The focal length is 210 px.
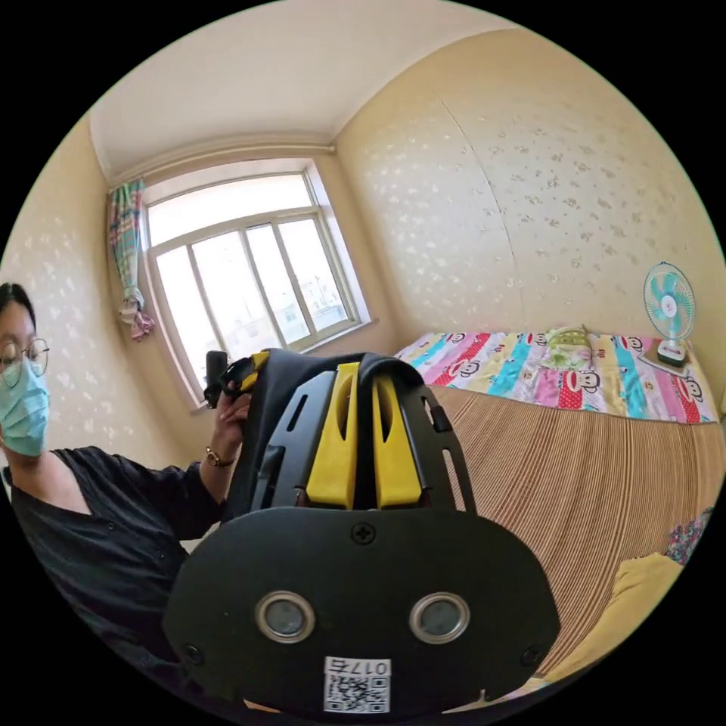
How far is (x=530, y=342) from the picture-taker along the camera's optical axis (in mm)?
1013

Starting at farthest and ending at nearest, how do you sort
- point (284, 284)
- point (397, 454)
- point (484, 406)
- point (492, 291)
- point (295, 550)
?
point (284, 284) → point (492, 291) → point (484, 406) → point (397, 454) → point (295, 550)

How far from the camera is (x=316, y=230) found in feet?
5.903

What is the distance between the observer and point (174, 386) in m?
1.240

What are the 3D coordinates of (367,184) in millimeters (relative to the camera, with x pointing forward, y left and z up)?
(1480, -41, 1703)

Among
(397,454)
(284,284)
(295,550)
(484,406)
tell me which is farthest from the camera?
(284,284)

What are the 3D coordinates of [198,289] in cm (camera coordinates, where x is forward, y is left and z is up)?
(138.0, 138.0, 68.7)

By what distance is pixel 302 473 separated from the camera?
0.213 feet

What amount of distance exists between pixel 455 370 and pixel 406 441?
1151 millimetres

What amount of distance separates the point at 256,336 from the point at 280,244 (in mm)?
879

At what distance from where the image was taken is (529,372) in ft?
2.701

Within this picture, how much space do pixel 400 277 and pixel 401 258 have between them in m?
0.182

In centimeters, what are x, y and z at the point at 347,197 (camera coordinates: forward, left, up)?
(165.2, 14.8, 169.1)

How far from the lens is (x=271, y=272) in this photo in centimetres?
165.3

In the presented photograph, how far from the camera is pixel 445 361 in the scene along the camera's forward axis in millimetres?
1245

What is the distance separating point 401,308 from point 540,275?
1.262 metres

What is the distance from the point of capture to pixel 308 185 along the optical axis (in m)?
1.592

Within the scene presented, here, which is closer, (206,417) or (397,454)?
(397,454)

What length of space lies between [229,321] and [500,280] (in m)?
2.063

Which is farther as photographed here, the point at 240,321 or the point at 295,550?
the point at 240,321

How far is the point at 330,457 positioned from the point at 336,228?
2.136 meters

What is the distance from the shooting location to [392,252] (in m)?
1.713

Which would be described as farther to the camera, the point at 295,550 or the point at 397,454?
the point at 397,454
